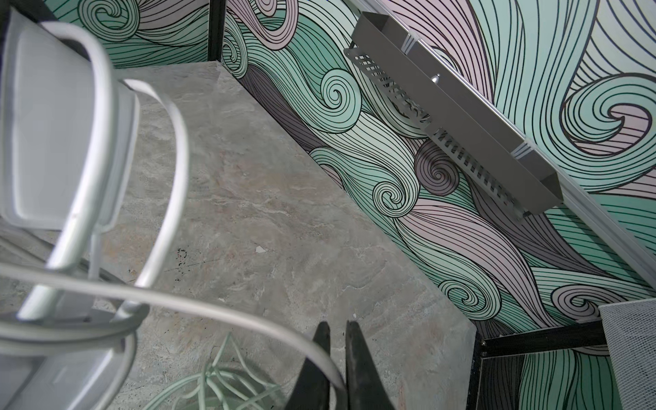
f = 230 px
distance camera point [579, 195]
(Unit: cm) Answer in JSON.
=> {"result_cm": 40.8}
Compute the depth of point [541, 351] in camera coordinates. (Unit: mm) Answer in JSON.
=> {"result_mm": 560}
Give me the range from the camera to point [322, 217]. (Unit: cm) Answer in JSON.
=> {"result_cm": 61.9}
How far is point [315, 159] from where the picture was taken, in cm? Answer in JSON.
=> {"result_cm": 75.1}
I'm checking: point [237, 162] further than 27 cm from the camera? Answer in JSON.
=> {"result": true}
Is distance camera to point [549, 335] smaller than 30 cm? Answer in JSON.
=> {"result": false}
